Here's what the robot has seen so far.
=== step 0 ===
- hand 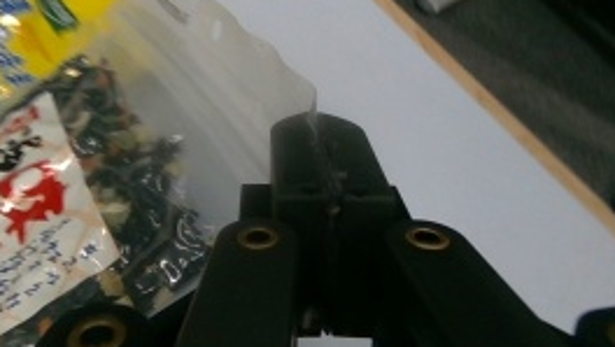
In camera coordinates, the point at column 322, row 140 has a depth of 3.9 inches.
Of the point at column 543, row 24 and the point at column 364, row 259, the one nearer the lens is the point at column 364, row 259.
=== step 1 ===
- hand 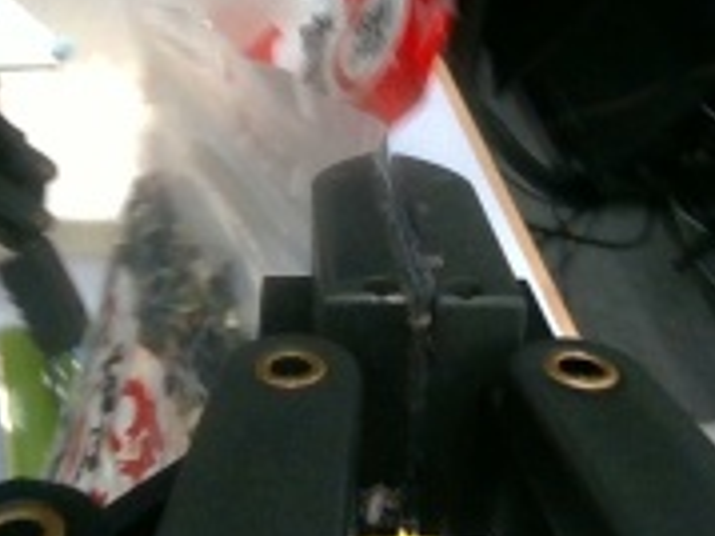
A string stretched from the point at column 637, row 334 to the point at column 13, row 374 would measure 62.8 inches.
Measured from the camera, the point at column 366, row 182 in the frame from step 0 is 3.4 inches away.
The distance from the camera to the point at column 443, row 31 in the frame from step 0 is 58.1 inches.
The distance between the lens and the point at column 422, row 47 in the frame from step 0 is 17.3 inches.
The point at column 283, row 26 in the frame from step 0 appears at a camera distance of 15.4 inches.
